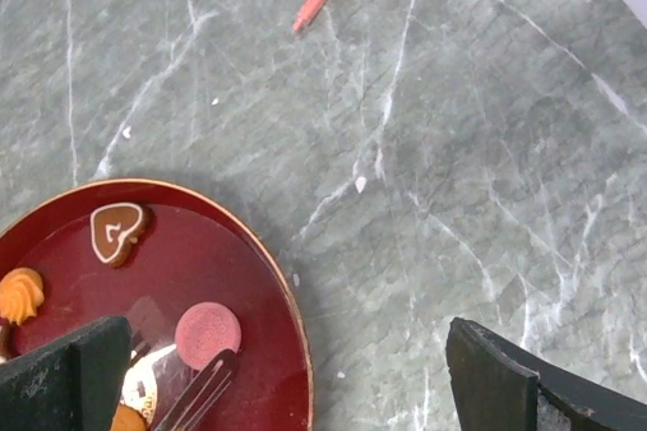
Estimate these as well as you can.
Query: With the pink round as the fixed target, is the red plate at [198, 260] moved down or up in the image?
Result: Down.
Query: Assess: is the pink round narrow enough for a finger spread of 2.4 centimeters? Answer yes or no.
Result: No.
